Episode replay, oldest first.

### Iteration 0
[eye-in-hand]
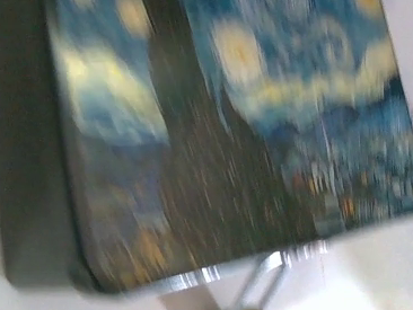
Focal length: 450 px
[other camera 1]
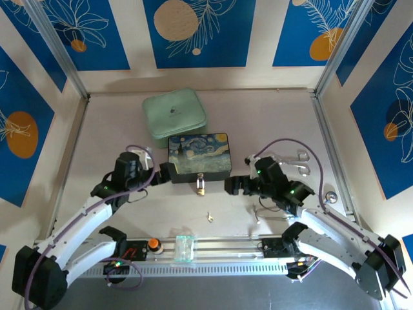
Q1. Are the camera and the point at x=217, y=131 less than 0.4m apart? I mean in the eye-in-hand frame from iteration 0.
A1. Yes.

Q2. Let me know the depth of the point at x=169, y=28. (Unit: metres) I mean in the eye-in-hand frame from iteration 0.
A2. 0.175m.


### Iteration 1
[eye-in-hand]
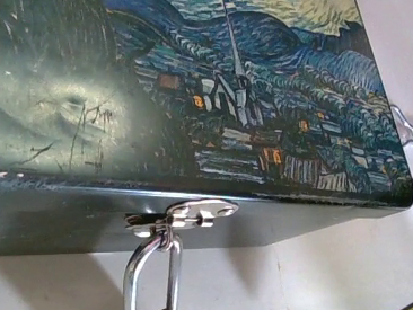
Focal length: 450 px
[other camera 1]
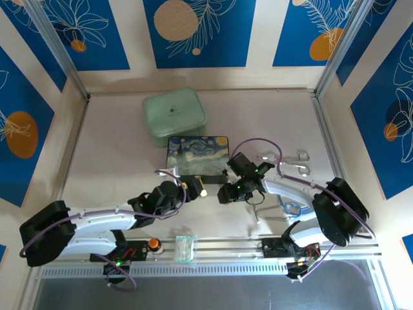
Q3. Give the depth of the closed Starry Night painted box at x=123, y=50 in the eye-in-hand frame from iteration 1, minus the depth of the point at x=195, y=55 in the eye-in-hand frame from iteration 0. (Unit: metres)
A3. -0.068m.

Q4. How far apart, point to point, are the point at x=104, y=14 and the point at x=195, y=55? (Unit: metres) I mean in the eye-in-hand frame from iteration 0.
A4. 0.041m.

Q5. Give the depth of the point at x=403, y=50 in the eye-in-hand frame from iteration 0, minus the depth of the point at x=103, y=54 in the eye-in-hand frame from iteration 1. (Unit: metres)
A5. 0.415m.

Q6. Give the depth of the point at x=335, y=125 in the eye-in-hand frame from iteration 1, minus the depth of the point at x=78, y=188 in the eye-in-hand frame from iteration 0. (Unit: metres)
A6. 0.034m.

